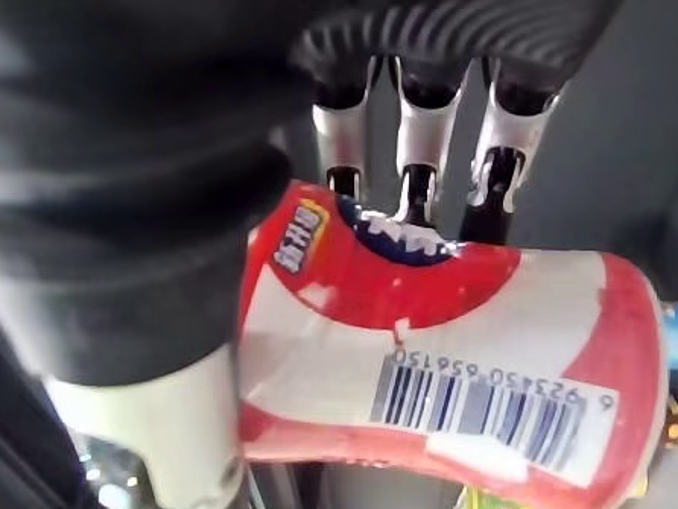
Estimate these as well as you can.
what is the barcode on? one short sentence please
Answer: the barcode is on the side of the red and white container.
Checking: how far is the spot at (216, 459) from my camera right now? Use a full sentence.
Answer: The camera's distance to the spot at (216, 459) comes out to 8.1 cm.
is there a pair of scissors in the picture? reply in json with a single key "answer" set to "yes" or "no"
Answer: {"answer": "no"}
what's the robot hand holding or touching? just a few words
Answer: a red and white plastic container
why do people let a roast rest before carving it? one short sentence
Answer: resting lets the juices settle back into the meat so fewer run out when you cut it.
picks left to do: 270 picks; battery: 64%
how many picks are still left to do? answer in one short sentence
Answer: there are 270 picks left to do.
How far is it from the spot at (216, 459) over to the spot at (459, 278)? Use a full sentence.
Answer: The real-world distance between the spot at (216, 459) and the spot at (459, 278) is approximately 6.0 cm.
